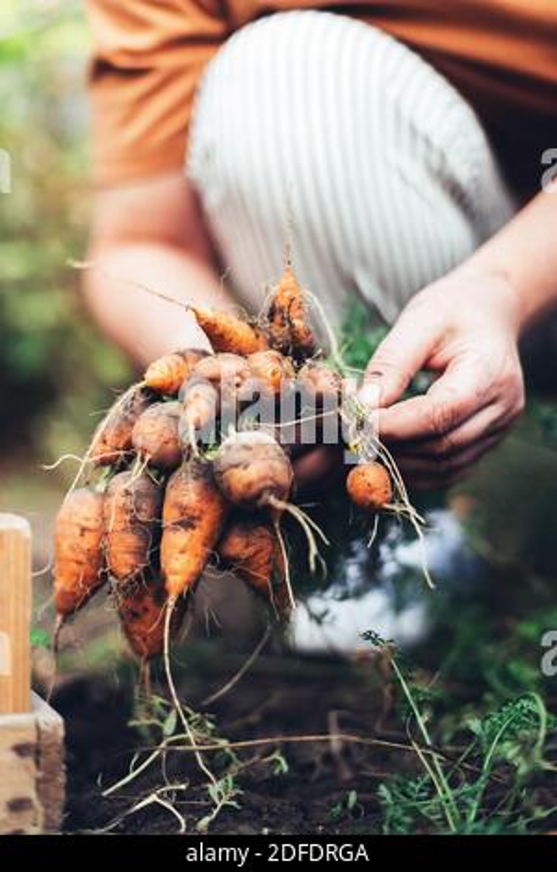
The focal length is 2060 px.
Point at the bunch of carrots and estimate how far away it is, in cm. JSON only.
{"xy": [203, 474], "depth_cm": 133.2}
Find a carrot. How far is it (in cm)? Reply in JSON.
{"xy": [190, 525], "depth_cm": 132.8}
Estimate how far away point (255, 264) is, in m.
1.797
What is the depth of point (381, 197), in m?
1.712
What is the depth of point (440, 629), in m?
1.752
